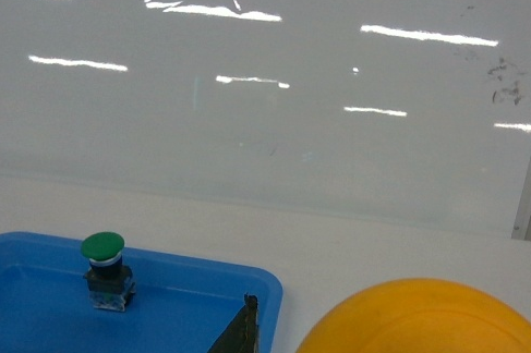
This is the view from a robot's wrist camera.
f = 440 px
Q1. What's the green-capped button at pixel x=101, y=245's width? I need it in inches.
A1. ~1.5in

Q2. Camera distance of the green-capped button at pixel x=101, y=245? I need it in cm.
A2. ~40.4cm

